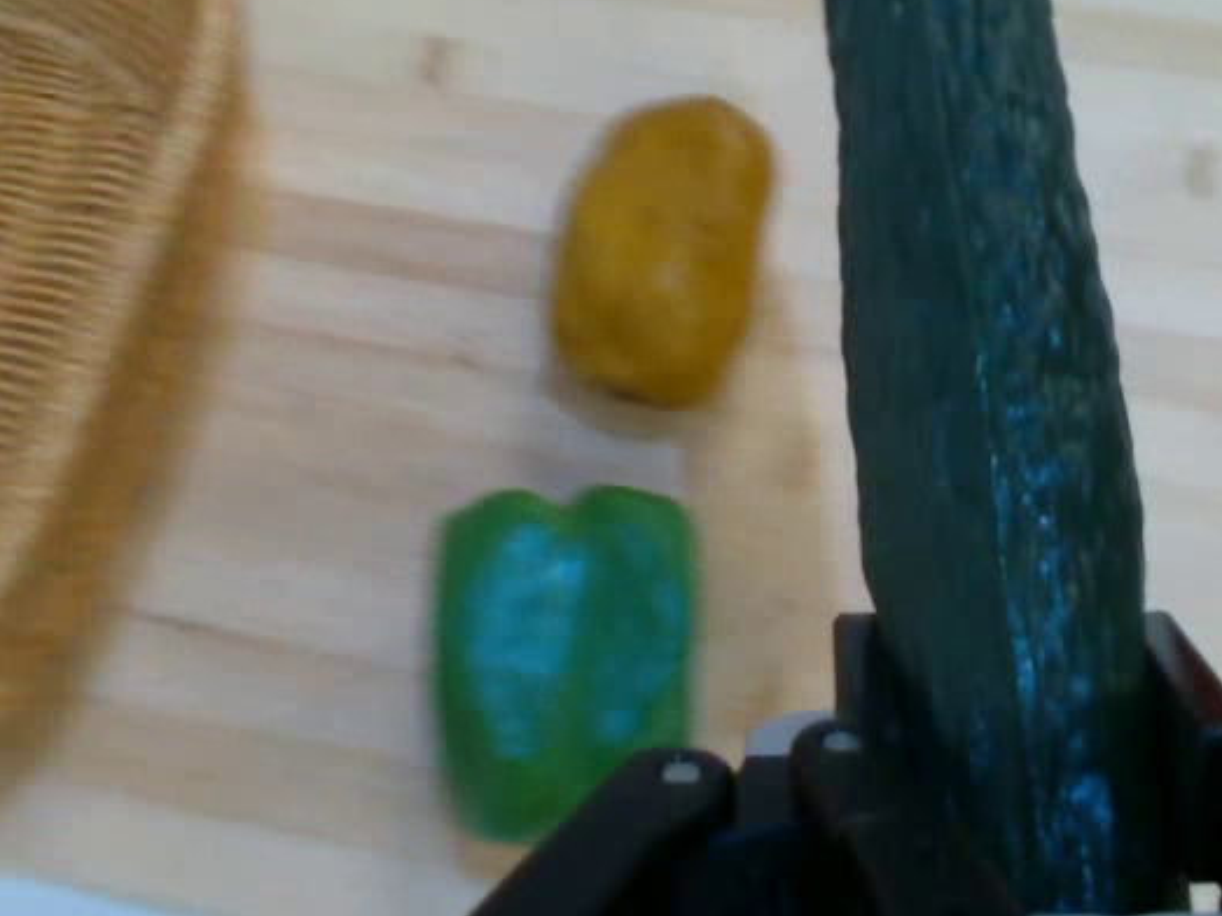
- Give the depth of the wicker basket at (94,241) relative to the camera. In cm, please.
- around 43.7 cm
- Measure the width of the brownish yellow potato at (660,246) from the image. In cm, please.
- around 5.3 cm
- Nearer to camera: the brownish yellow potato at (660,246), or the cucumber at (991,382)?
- the cucumber
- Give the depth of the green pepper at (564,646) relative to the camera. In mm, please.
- around 320 mm
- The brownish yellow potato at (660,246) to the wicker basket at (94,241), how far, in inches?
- around 7.4 in
